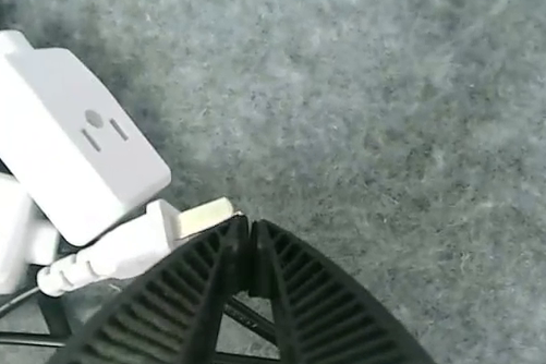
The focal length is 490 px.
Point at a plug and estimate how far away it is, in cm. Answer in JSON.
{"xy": [44, 112], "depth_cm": 12.0}
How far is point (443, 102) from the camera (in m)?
0.158
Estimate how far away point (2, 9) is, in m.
0.148
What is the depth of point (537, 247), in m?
0.158
